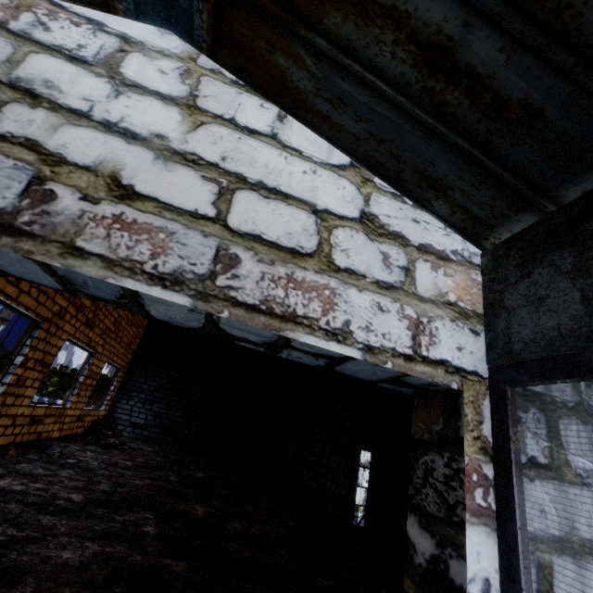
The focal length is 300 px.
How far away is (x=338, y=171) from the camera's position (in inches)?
53.6

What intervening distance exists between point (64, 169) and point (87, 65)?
0.52 meters

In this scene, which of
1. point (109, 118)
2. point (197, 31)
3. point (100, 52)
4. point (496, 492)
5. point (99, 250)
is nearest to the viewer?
point (99, 250)

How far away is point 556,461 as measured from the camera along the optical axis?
1137 mm

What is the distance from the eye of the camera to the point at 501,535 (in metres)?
0.95

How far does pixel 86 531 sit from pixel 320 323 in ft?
19.0

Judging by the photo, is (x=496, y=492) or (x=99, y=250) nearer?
(x=99, y=250)

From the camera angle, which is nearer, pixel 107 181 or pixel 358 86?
pixel 107 181

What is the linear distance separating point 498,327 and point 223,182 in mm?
1248

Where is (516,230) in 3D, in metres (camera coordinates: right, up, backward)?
(0.95, 0.29, -1.28)

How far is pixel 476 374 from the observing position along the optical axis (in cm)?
118

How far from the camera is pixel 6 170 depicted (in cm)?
94

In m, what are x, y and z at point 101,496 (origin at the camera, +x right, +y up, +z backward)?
(-3.99, -4.09, -6.07)

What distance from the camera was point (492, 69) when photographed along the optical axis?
93 cm

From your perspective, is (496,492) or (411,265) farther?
(411,265)

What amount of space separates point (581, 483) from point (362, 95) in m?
1.72

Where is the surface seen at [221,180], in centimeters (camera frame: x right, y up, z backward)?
(-29, 46, -116)

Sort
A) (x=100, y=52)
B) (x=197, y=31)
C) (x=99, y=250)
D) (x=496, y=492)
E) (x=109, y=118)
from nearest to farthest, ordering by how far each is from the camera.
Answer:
(x=99, y=250) → (x=496, y=492) → (x=109, y=118) → (x=100, y=52) → (x=197, y=31)

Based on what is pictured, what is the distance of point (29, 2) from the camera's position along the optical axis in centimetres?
120

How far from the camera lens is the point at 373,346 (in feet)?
3.57

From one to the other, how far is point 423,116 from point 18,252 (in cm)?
143

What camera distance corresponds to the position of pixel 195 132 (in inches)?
47.6

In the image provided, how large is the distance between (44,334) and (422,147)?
10.4 m
